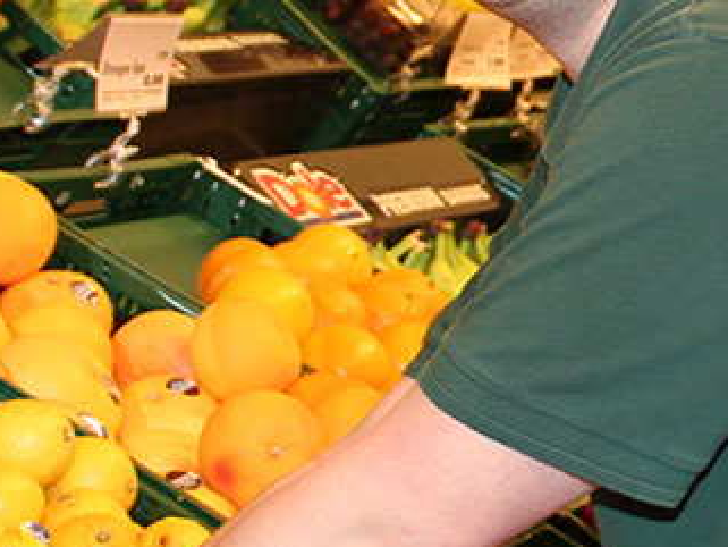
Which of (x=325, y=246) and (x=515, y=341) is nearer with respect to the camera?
(x=515, y=341)

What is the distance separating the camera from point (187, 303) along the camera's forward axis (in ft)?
10.1

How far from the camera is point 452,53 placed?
3.82 m

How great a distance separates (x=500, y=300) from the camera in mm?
1331

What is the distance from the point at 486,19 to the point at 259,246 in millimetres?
820

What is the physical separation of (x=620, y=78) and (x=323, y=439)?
148cm

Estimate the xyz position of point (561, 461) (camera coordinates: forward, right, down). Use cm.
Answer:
(132, 13, 12)

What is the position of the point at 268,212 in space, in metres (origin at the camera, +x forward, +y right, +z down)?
(3.42, -0.15, -0.10)

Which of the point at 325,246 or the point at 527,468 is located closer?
the point at 527,468

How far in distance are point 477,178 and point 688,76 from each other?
8.28 ft

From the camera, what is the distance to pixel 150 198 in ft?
11.4

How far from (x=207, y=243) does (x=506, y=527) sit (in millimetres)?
2109

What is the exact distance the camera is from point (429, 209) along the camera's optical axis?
3.69m

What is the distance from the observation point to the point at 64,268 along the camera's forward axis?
319 cm

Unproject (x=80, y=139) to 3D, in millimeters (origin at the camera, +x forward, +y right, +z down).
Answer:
(3323, -439, -211)

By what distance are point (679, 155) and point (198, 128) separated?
2.41m

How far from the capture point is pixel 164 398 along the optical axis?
2.83 metres

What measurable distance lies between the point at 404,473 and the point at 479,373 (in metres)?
0.09

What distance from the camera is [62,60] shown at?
3209mm

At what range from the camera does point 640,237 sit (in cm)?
130
